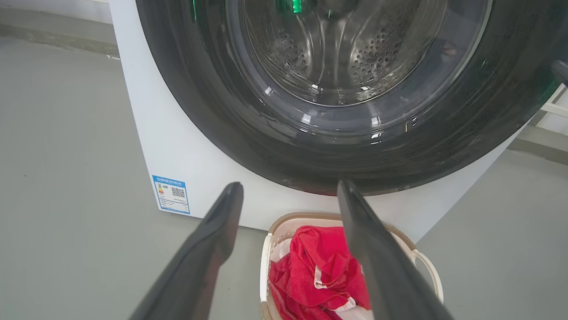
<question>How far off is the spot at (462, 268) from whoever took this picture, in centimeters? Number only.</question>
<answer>60.5</answer>
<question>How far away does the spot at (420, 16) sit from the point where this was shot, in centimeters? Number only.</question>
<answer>28.3</answer>
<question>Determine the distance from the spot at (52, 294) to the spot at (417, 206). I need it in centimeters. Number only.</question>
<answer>69.8</answer>
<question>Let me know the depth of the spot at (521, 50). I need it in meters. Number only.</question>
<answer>0.237</answer>
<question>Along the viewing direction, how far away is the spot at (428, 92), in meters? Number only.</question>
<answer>0.322</answer>
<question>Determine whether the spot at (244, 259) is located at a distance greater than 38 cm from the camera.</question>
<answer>Yes.</answer>
